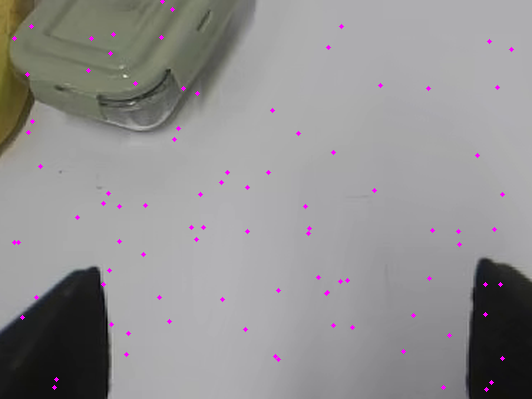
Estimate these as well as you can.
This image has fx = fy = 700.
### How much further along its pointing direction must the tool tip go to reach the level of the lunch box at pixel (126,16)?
roughly 31.4 centimetres

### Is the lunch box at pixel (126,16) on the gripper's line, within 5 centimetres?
nope

